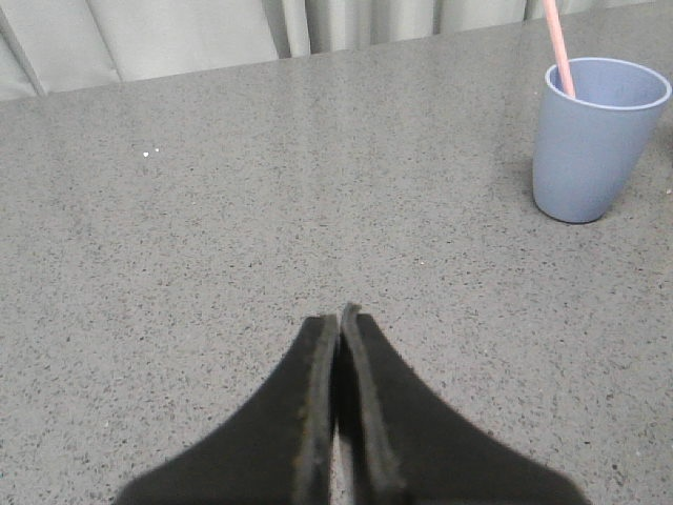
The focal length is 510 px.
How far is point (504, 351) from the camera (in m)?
0.31
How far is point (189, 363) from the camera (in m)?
0.32
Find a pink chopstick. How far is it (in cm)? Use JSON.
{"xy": [566, 74], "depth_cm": 36.5}
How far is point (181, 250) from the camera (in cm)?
39.6
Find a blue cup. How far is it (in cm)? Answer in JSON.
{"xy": [594, 134], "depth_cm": 33.8}
